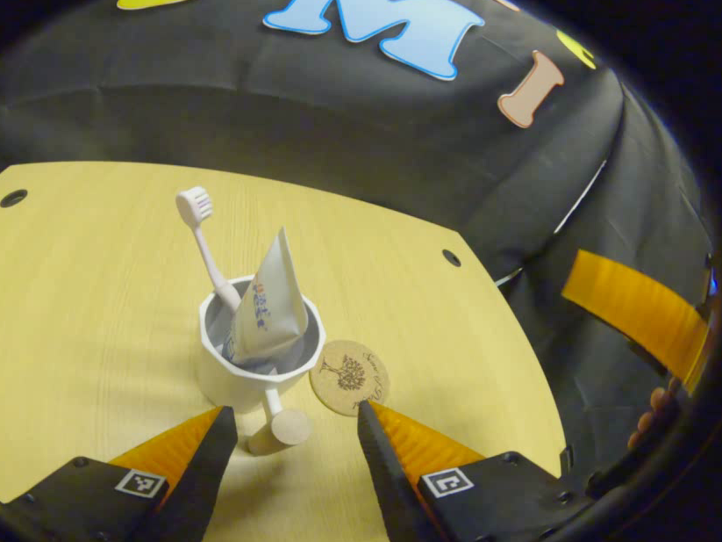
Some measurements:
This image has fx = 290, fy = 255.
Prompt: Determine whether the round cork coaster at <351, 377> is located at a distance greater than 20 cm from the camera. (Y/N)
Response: Y

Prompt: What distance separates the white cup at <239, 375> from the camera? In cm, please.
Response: 14.0

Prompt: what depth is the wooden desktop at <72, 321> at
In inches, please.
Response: 6.4

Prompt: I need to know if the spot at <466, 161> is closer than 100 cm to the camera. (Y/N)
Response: Y

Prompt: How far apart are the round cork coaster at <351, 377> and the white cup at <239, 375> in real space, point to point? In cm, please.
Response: 18.5

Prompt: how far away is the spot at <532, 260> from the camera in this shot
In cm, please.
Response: 75.0

